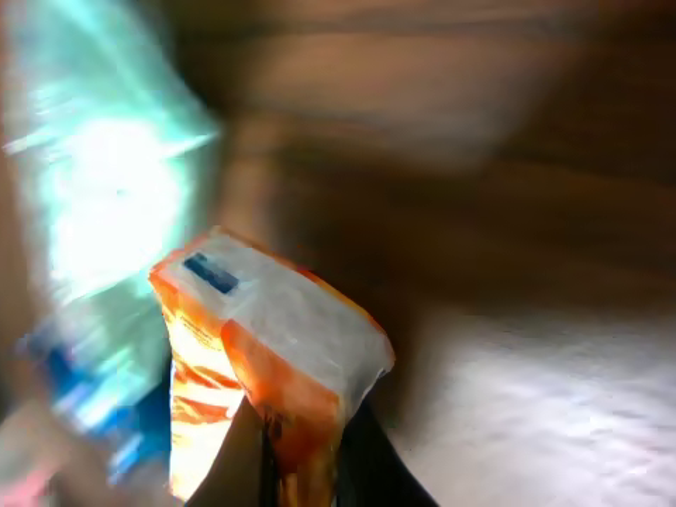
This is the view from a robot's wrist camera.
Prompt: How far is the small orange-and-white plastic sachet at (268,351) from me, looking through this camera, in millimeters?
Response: 77 millimeters

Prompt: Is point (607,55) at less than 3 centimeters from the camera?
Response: no

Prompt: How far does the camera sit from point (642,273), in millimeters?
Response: 75 millimeters

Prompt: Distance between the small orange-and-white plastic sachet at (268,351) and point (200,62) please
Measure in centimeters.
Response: 7.5 centimeters

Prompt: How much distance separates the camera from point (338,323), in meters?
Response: 0.083 meters

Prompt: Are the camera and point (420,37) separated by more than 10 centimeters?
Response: no

